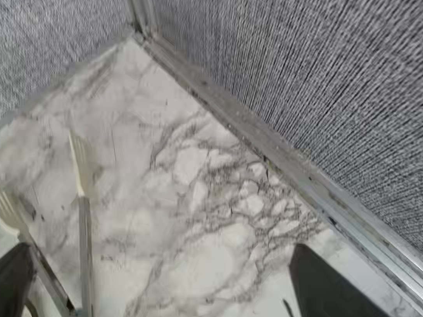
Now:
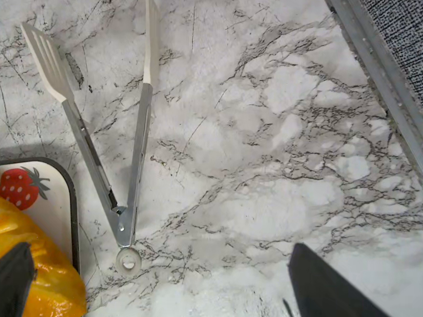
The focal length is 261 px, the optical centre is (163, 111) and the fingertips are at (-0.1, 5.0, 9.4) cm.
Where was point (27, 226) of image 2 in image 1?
out of view
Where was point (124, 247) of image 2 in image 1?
out of view
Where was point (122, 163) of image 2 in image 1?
[77, 273]
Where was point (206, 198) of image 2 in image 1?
[153, 275]
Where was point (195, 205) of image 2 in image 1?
[145, 286]
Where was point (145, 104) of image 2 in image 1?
[83, 213]
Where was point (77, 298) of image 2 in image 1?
out of view
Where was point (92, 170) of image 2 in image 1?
[50, 288]
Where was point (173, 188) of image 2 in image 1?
[125, 278]
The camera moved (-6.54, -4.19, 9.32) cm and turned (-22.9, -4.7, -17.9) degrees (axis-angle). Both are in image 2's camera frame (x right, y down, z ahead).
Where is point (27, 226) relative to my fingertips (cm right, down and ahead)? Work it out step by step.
Match in image 1: out of view, so can't triangulate
Depth by eye ~ 25.3 cm
Right of the camera ~ -13.2 cm
Down from the camera ~ 10.4 cm
Offset = (right, down, depth) - fingertips = (-13.2, 10.4, 25.3) - (-0.1, 5.0, 9.4) = (-13.1, 5.4, 15.9) cm
Between the fingers? no
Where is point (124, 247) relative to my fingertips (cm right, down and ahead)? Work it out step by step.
Match in image 1: out of view, so can't triangulate
Depth by eye ~ 25.8 cm
Right of the camera ~ -3.8 cm
Down from the camera ~ 12.6 cm
Offset = (right, down, depth) - fingertips = (-3.8, 12.6, 25.8) - (-0.1, 5.0, 9.4) = (-3.7, 7.6, 16.4) cm
Between the fingers? no
